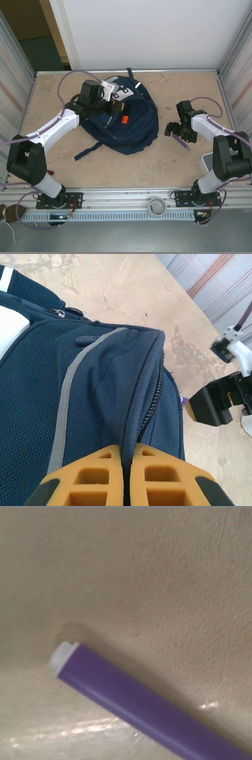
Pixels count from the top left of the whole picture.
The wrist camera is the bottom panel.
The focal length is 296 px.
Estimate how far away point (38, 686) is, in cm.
12.2
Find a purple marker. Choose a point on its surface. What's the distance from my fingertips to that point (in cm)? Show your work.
Where the fingertips would meet: at (131, 746), depth ≈ 9.4 cm
Purple marker: at (165, 724), depth ≈ 10.8 cm
Ahead = object depth - fingertip depth = 10.8 - 9.4 = 1.4 cm
Right of the fingertips ≈ 1.2 cm
Down from the fingertips ≈ -0.3 cm
Straight-line distance = sqrt(ahead^2 + right^2 + down^2) = sqrt(1.4^2 + 1.2^2 + (-0.3)^2) = 1.9 cm
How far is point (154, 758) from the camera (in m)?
0.127
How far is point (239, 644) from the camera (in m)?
0.110
